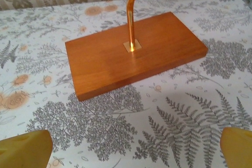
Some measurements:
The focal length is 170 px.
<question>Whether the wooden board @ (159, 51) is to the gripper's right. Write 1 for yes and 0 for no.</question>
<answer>1</answer>
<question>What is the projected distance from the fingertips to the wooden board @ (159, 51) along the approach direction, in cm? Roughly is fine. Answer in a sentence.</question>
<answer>Moving straight along its axis, the tool tip reaches the level of the wooden board @ (159, 51) after 19 cm.</answer>
